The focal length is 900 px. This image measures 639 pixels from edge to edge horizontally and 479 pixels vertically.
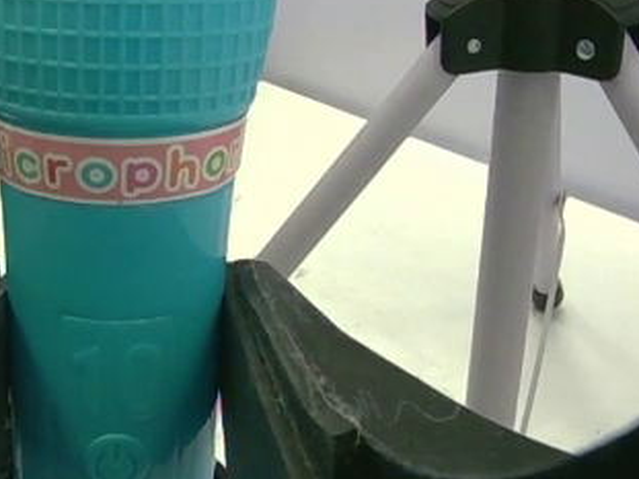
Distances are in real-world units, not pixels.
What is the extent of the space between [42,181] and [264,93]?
2.683ft

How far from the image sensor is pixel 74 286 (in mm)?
117

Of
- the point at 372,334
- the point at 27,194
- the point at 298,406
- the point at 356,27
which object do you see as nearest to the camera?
the point at 298,406

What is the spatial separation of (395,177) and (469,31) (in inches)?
18.29

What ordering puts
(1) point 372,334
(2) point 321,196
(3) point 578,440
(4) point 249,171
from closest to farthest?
(2) point 321,196, (3) point 578,440, (1) point 372,334, (4) point 249,171

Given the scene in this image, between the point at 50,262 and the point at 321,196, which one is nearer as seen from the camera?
the point at 50,262

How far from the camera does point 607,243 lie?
66.2 centimetres

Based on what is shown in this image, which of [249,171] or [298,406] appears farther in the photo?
[249,171]

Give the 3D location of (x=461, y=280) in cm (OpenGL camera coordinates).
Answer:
(8.9, -2.6, -62.0)

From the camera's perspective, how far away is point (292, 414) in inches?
3.44

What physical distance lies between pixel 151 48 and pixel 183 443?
5.9 cm

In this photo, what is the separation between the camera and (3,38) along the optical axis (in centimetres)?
10.5

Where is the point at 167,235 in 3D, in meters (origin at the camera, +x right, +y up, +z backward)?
(-0.020, 0.001, -0.117)

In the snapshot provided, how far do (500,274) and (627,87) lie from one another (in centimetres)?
8.4

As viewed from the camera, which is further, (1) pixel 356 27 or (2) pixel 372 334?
(1) pixel 356 27

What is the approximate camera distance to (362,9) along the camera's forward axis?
815 mm

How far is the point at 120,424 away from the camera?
0.410 feet

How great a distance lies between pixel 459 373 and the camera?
535mm

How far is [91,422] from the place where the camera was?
0.124 m

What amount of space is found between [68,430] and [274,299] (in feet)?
0.116

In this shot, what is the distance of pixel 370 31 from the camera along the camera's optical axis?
820mm

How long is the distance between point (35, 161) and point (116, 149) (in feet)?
0.037

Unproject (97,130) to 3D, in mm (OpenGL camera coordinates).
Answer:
(-28, 14, -108)
